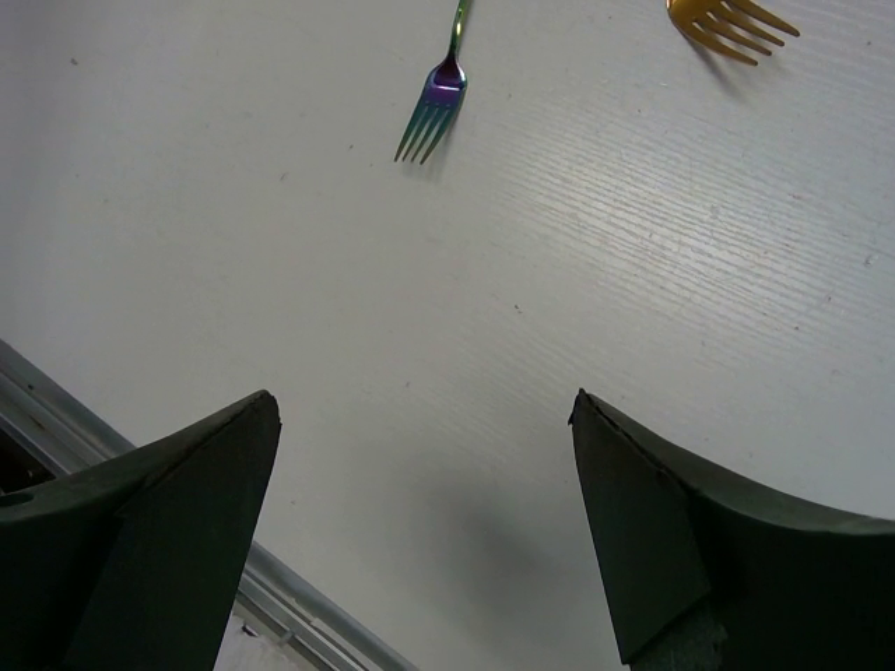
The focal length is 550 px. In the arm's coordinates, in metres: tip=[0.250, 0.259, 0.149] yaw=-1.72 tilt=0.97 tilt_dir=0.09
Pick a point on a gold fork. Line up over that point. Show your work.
Gold fork: pixel (727, 21)
Spot straight below the gripper: (525, 387)
Offset right in the image ≈ 0.094 m
Offset up in the image ≈ 0.168 m
Image right, in the arm's axes = (cos(yaw), sin(yaw)) = (cos(-1.72), sin(-1.72)) = (-0.149, -0.989)
Image up, in the arm's axes = (-sin(yaw), cos(yaw)) = (0.989, -0.149)
Move = offset right · image right + offset up · image up = 0.094 · (-0.149, -0.989) + 0.168 · (0.989, -0.149) = (0.152, -0.118) m
Goal = tip + move = (0.250, 0.259) + (0.152, -0.118) = (0.402, 0.141) m
Length of the move = √(0.152² + (-0.118)²) = 0.192 m
Already lined up (within 0.02 m)? 0.192 ≥ 0.02, so no
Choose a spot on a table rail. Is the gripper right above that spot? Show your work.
Table rail: pixel (84, 421)
Spot straight below the gripper: (525, 387)
Offset right in the image ≈ -0.315 m
Offset up in the image ≈ -0.029 m
Image right, in the arm's axes = (cos(yaw), sin(yaw)) = (cos(-1.72), sin(-1.72)) = (-0.149, -0.989)
Image up, in the arm's axes = (-sin(yaw), cos(yaw)) = (0.989, -0.149)
Move = offset right · image right + offset up · image up = -0.315 · (-0.149, -0.989) + (-0.029) · (0.989, -0.149) = (0.018, 0.316) m
Goal = tip + move = (0.250, 0.259) + (0.018, 0.316) = (0.268, 0.575) m
Length of the move = √(0.018² + 0.316²) = 0.317 m
Lined up (within 0.02 m)? 0.317 ≥ 0.02, so no
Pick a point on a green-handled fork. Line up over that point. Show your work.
Green-handled fork: pixel (431, 118)
Spot straight below the gripper: (525, 387)
Offset right in the image ≈ -0.049 m
Offset up in the image ≈ 0.143 m
Image right, in the arm's axes = (cos(yaw), sin(yaw)) = (cos(-1.72), sin(-1.72)) = (-0.149, -0.989)
Image up, in the arm's axes = (-sin(yaw), cos(yaw)) = (0.989, -0.149)
Move = offset right · image right + offset up · image up = -0.049 · (-0.149, -0.989) + 0.143 · (0.989, -0.149) = (0.149, 0.027) m
Goal = tip + move = (0.250, 0.259) + (0.149, 0.027) = (0.399, 0.286) m
Length of the move = √(0.149² + 0.027²) = 0.151 m
Already lined up (within 0.02 m)? 0.151 ≥ 0.02, so no
